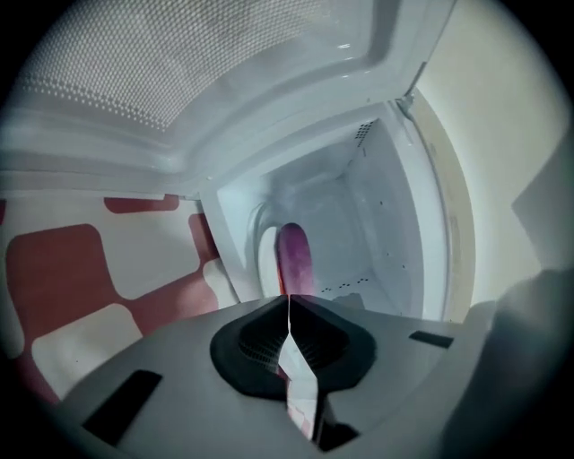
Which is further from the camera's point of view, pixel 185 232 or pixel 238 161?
pixel 185 232

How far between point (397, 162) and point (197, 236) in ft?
0.726

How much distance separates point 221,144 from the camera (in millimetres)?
82

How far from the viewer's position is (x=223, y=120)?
0.065 m

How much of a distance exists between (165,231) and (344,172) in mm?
340

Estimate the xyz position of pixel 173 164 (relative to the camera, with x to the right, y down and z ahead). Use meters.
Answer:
(-0.084, -0.047, 0.077)

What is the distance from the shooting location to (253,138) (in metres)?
0.087

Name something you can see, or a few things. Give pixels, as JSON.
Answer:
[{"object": "purple eggplant", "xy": [293, 255]}, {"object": "microwave door", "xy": [178, 81]}]

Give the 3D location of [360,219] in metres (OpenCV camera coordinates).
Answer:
(0.185, -0.024, 0.320)

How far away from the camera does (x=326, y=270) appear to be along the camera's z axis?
363 millimetres

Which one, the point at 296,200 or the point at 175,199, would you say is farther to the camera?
the point at 296,200

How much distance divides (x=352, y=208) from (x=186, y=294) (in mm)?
365

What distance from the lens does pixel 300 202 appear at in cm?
35.2

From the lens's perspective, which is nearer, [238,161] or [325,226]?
[238,161]

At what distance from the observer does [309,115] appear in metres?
0.080

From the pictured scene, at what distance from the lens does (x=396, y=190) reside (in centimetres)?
11.8

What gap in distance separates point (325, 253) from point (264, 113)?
0.341m

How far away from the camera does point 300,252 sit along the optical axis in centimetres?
16.1
